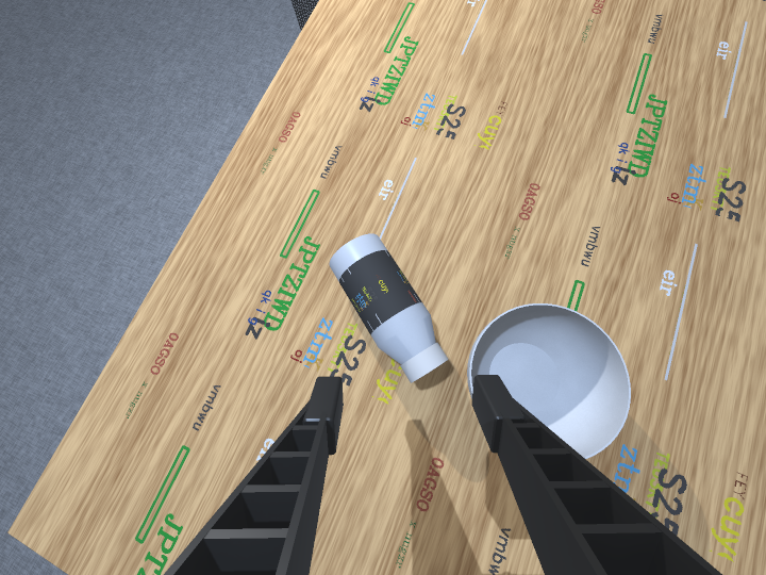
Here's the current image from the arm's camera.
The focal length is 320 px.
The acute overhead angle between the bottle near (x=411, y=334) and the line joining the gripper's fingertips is 59°.
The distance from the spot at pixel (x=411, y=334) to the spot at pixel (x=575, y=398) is 4.7 inches.
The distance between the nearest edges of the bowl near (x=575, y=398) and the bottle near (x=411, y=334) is 0.5 inches.
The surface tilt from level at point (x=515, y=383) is 0°.
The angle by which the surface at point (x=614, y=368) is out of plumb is 5°.
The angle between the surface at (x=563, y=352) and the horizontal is 44°.
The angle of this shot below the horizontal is 75°.
